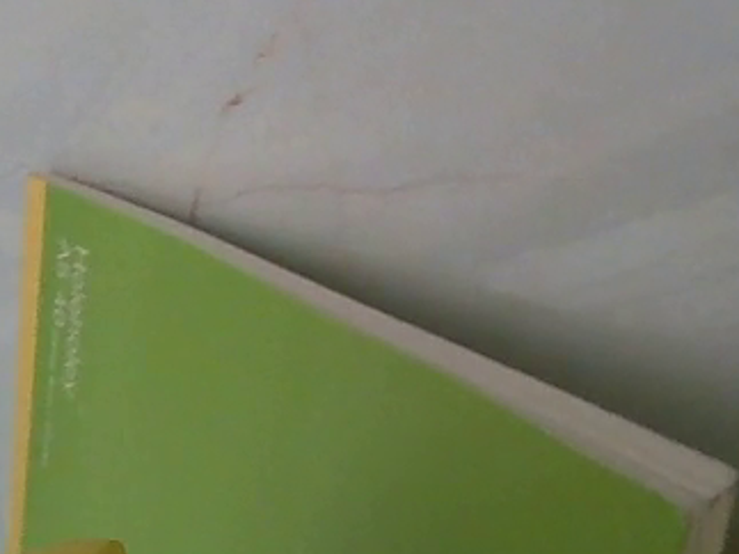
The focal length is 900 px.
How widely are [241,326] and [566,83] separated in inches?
2.15

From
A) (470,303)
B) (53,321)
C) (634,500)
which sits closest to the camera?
(634,500)

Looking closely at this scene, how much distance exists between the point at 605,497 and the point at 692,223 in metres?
0.033

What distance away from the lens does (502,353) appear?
114mm

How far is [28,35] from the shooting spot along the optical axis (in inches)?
7.34

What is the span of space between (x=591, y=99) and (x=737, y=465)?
0.044 m

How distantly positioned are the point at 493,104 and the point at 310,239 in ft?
0.122

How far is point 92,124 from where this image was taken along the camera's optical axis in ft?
0.566

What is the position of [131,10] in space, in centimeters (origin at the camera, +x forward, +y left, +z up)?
(16.2, 4.2, 4.8)

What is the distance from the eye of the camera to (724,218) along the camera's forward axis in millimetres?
94

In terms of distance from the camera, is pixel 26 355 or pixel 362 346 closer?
pixel 362 346

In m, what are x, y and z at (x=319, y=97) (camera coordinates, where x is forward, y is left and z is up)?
(0.133, 0.007, 0.026)

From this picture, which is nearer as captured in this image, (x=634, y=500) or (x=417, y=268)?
(x=634, y=500)

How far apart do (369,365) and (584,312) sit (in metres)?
0.026

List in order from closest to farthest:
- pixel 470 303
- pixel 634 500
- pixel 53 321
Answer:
pixel 634 500
pixel 470 303
pixel 53 321

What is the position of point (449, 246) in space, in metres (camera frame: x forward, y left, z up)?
(0.119, -0.011, 0.004)

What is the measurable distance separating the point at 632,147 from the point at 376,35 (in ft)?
0.138

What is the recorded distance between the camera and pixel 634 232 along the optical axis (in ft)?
0.332

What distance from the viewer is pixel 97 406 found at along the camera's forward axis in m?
0.160

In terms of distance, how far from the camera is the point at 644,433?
8.7cm

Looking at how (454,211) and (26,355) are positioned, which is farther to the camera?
(26,355)

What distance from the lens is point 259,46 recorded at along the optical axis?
14.1 cm

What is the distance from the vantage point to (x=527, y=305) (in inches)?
4.39
